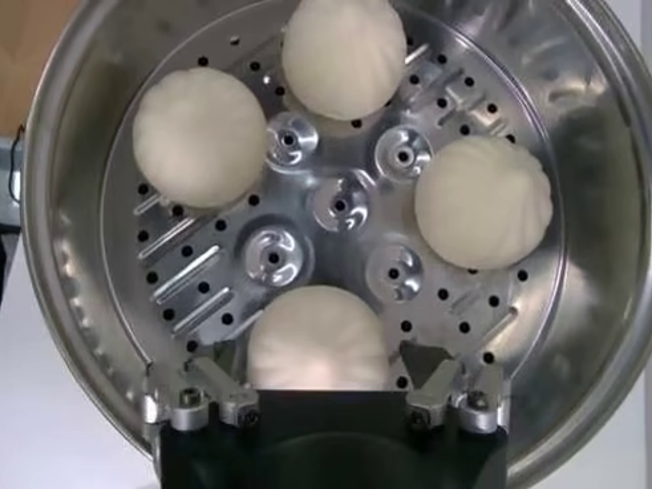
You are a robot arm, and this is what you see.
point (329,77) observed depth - 24.6 cm.
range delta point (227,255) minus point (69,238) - 5.2 cm.
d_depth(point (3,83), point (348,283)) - 91.4 cm.
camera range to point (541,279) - 26.6 cm.
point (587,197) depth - 24.7 cm.
